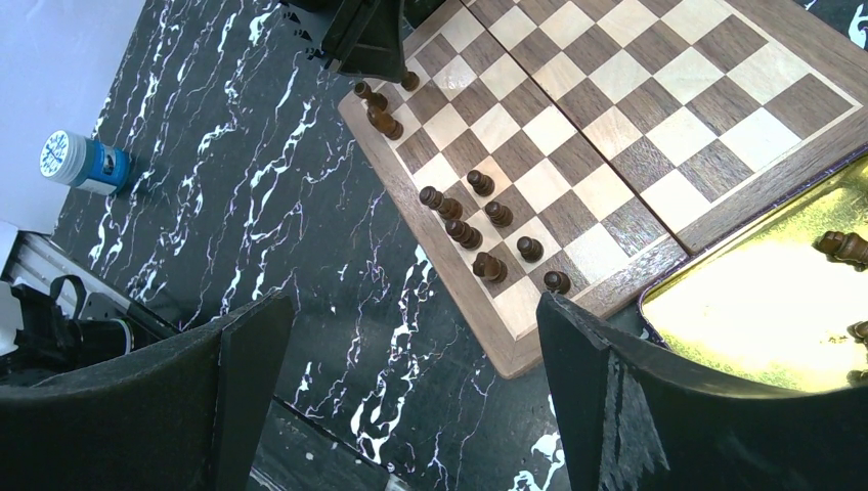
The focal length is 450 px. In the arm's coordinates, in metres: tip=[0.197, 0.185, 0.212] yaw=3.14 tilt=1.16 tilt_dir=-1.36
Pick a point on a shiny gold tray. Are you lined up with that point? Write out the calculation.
Shiny gold tray: pixel (751, 311)
Going straight down, the gripper lands at: (540, 331)
Gap right in the picture ≈ 0.130 m
Gap up in the picture ≈ 0.006 m
Picture right, in the arm's axes = (cos(yaw), sin(yaw)) = (cos(3.14), sin(3.14)) = (-1.000, 0.002)
Picture up, in the arm's axes = (-sin(yaw), cos(yaw)) = (-0.002, -1.000)
Move = gap right × picture right + gap up × picture up = 0.130 × (-1.000, 0.002) + 0.006 × (-0.002, -1.000) = (-0.130, -0.006) m
Goal = tip + move = (0.197, 0.185) + (-0.130, -0.006) = (0.067, 0.179) m
Length of the move = √((-0.130)² + (-0.006)²) = 0.130 m
Lined up (within 0.02 m)? 0.130 ≥ 0.02, so no
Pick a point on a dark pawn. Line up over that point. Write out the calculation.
Dark pawn: pixel (462, 232)
Going straight down, the gripper lands at: (540, 331)
Gap right in the picture ≈ -0.036 m
Gap up in the picture ≈ 0.064 m
Picture right, in the arm's axes = (cos(yaw), sin(yaw)) = (cos(3.14), sin(3.14)) = (-1.000, 0.002)
Picture up, in the arm's axes = (-sin(yaw), cos(yaw)) = (-0.002, -1.000)
Move = gap right × picture right + gap up × picture up = -0.036 × (-1.000, 0.002) + 0.064 × (-0.002, -1.000) = (0.036, -0.064) m
Goal = tip + move = (0.197, 0.185) + (0.036, -0.064) = (0.233, 0.121) m
Length of the move = √(0.036² + (-0.064)²) = 0.073 m
Lined up before moving (within 0.02 m)? 0.073 ≥ 0.02, so no
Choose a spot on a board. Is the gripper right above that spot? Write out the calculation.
Board: pixel (480, 118)
Going straight down, the gripper lands at: (540, 331)
Gap right in the picture ≈ -0.029 m
Gap up in the picture ≈ 0.163 m
Picture right, in the arm's axes = (cos(yaw), sin(yaw)) = (cos(3.14), sin(3.14)) = (-1.000, 0.002)
Picture up, in the arm's axes = (-sin(yaw), cos(yaw)) = (-0.002, -1.000)
Move = gap right × picture right + gap up × picture up = -0.029 × (-1.000, 0.002) + 0.163 × (-0.002, -1.000) = (0.029, -0.163) m
Goal = tip + move = (0.197, 0.185) + (0.029, -0.163) = (0.226, 0.022) m
Length of the move = √(0.029² + (-0.163)²) = 0.166 m
Lined up (within 0.02 m)? 0.166 ≥ 0.02, so no
